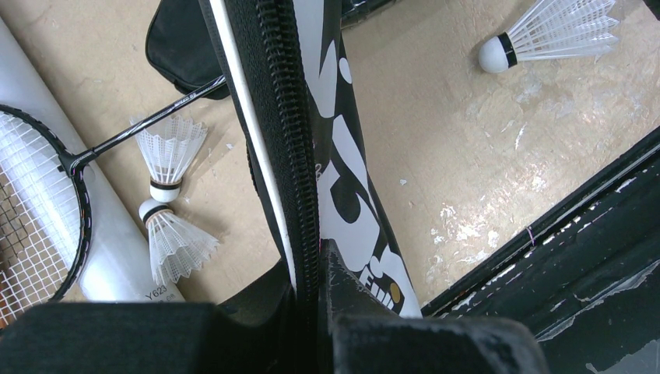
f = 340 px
Q1. How far away from the viewer does the surface at (222, 104) sit (millimetres)? Leave out the unit.
A1. 312

Q2. Where along the depth axis is the surface at (554, 246), counting from the camera (millimetres)? Leave out the unit.
A2. 272

Q3. Estimate the distance between the camera and the surface at (580, 306). Answer in millimetres. Leave out the unit.
A3. 270

Q4. Tell me the distance between the camera and the surface at (556, 164). Answer in millimetres. Leave out the unit.
A4. 268

Q5. Is the gap between the camera and the surface at (158, 58) smaller than 580 mm?
A5. yes

Q6. Work out how far the surface at (634, 220) is from the camera's viewpoint. Answer in millimetres. Leave out the unit.
A6. 258

Q7. How far is the surface at (158, 58) located from the surface at (222, 104) (millimetres)? Leave out the unit.
A7. 66

